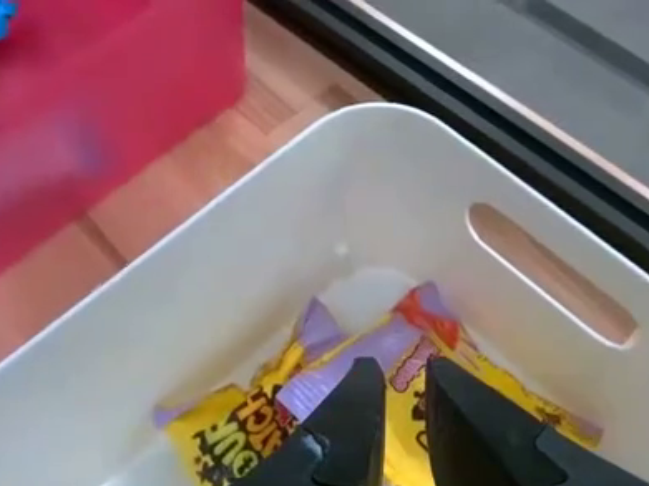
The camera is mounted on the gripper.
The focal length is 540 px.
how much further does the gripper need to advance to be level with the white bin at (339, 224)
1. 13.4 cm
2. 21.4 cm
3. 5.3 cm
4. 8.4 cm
4.
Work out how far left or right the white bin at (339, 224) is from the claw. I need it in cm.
left: 1.9 cm
